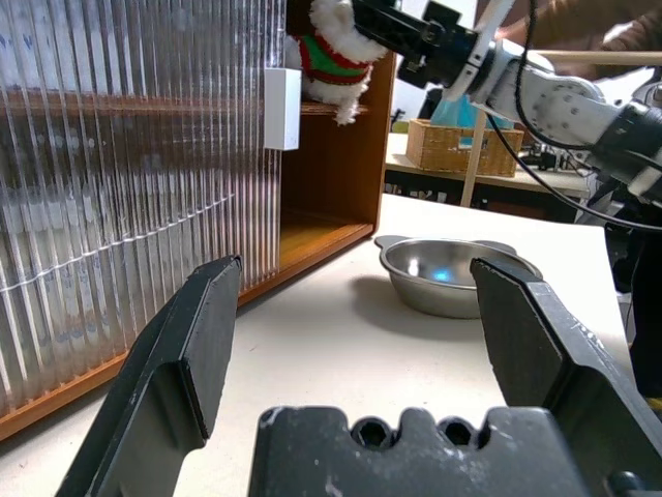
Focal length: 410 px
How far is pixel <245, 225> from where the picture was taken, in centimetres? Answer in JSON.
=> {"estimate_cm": 33}
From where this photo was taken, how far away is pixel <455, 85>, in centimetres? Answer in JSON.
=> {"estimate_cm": 35}
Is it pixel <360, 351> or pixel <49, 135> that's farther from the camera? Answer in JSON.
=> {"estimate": "pixel <360, 351>"}
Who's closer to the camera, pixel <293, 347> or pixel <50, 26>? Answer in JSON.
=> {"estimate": "pixel <50, 26>"}
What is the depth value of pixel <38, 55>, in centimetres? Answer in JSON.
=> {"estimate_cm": 18}
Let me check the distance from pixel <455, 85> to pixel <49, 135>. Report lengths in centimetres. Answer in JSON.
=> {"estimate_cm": 31}
